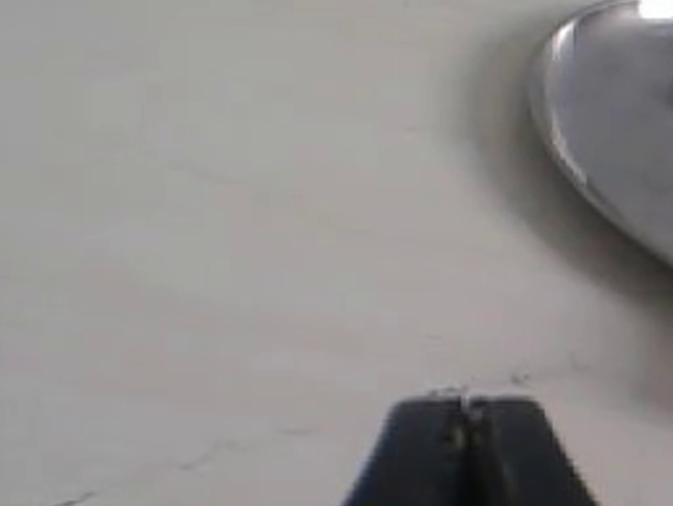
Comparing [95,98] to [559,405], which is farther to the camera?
[95,98]

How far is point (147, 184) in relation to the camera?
1.480ft

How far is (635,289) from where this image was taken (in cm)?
44.3

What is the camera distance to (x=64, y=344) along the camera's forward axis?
38.6cm

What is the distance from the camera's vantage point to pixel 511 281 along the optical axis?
43.7 cm

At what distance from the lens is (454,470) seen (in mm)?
100

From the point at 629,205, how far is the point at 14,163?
22.1 cm

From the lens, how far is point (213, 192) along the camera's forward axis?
0.45m

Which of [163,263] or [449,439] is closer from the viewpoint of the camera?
[449,439]

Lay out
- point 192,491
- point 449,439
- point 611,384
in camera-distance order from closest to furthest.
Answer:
point 449,439, point 192,491, point 611,384

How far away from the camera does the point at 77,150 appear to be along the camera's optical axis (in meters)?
0.46

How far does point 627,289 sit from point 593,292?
0.01 m

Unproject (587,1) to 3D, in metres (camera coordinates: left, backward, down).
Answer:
(-0.124, -0.621, -0.124)

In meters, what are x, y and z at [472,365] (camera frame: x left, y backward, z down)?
(-0.042, -0.402, 0.035)

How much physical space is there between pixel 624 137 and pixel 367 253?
141 mm

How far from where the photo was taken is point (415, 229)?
1.484ft

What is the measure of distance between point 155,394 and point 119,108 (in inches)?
5.81

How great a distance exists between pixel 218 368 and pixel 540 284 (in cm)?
11.8

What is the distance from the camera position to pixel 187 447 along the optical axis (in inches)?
14.25

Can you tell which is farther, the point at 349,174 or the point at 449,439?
the point at 349,174

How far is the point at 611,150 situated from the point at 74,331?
0.23 meters

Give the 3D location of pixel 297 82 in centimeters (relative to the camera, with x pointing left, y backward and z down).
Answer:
(1.6, -51.9, -6.9)

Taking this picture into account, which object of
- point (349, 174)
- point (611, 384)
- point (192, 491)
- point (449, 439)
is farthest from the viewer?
point (349, 174)
